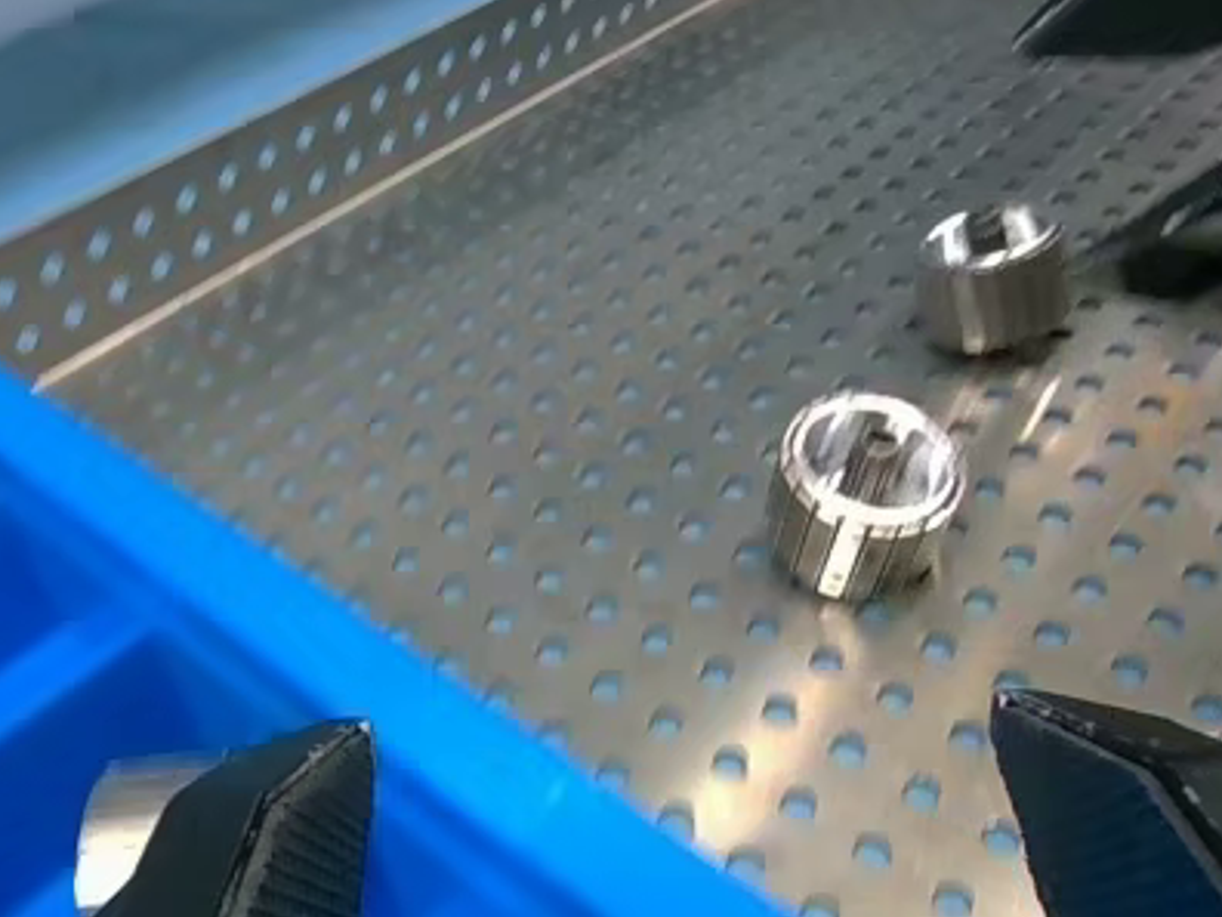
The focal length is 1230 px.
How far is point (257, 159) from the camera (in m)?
0.412
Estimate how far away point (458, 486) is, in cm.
32.1
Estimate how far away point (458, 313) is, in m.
0.384
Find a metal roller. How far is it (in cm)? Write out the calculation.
Location: (865, 492)
Opposite edges: (776, 469), (946, 525)
Span in pixels = √((946 - 776)² + (525 - 469)²) = 179 px
Real span ≈ 3.8 cm
Depth = focal length · real span / span in pixels = 1230 · 3.8 / 179 = 26.1 cm
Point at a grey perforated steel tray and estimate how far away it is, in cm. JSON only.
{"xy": [482, 322], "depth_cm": 37.8}
